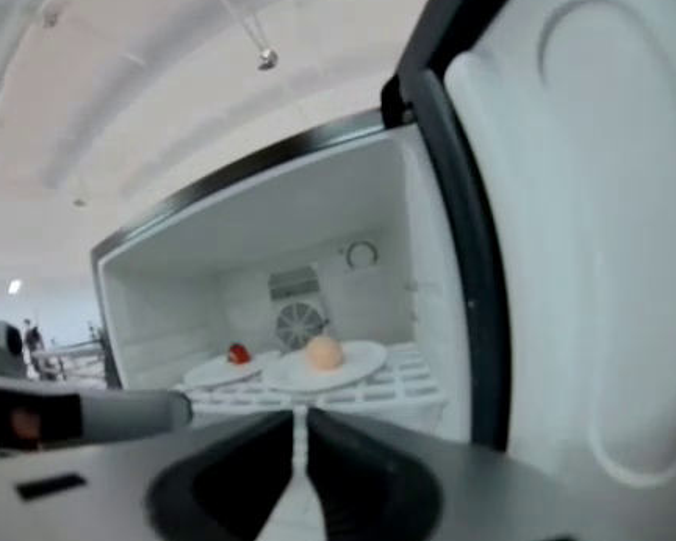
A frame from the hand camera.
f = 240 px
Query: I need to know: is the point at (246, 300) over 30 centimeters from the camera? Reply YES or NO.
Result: YES
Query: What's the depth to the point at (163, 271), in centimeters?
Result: 28.8 centimeters
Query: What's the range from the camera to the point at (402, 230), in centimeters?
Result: 24.2 centimeters
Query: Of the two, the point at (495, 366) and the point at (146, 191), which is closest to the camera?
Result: the point at (495, 366)
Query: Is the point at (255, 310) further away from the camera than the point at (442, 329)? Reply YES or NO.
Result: YES
